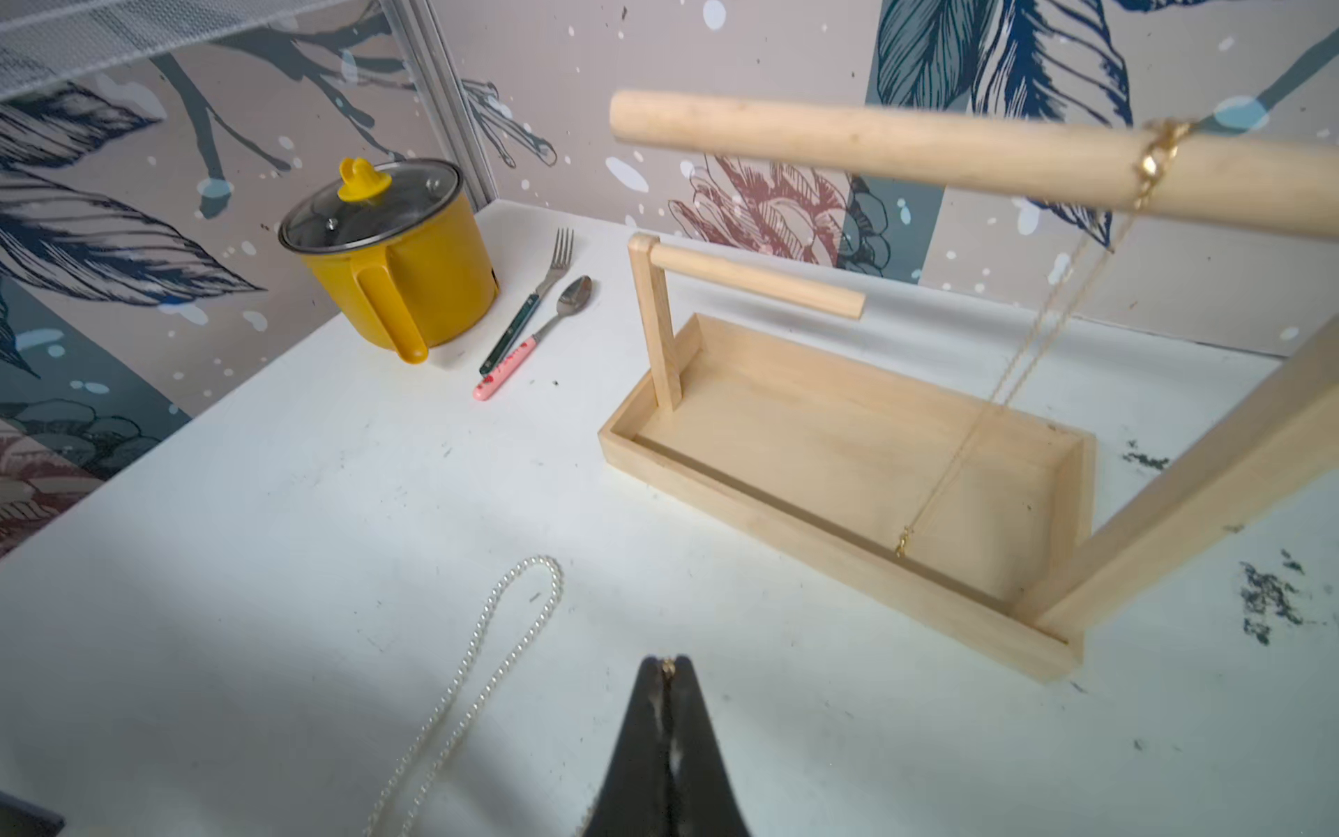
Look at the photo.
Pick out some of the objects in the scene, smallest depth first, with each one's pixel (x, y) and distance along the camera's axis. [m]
- wooden jewelry stand: [824, 458]; 0.360 m
- yellow pot: [398, 247]; 0.413 m
- pink handled spoon: [574, 298]; 0.505 m
- fork with dark handle: [560, 264]; 0.568 m

